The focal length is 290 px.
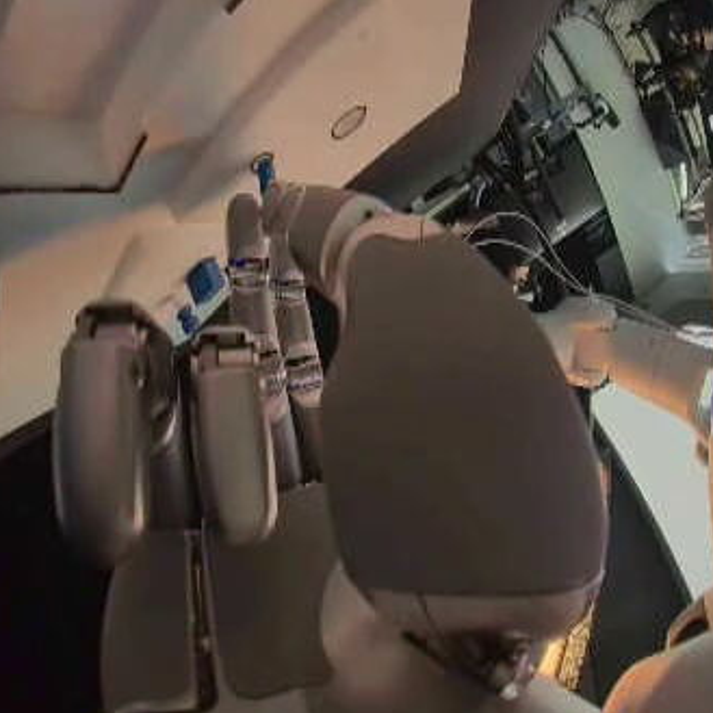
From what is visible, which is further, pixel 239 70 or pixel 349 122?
pixel 349 122

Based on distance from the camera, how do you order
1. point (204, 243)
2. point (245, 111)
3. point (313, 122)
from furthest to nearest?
point (204, 243), point (313, 122), point (245, 111)

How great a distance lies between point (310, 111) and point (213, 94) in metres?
0.048

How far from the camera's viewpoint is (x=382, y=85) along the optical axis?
0.123 meters

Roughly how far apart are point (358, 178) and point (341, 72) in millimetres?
148

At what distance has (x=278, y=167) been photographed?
0.132 metres

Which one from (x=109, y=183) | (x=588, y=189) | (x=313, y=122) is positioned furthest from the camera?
(x=588, y=189)

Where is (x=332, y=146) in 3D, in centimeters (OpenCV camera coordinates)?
(-1.3, -9.6, 14.8)

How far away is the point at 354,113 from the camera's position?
5.12 inches

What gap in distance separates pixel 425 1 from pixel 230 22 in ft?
0.274

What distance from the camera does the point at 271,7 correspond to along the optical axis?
0.055 m

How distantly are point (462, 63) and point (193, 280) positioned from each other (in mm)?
215

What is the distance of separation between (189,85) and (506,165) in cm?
65.5

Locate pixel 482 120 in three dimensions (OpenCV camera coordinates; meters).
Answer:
(0.174, -0.250, 0.319)

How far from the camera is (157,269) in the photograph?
13.9 centimetres

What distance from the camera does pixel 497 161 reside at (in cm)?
53.9

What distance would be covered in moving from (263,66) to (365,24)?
41mm

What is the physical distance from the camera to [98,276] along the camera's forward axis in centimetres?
10.4

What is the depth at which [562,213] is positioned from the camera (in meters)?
1.106

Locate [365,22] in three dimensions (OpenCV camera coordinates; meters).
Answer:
(0.004, -0.096, 0.077)

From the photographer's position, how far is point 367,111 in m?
0.137

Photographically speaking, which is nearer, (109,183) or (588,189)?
(109,183)

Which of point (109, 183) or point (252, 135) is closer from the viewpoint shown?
point (109, 183)
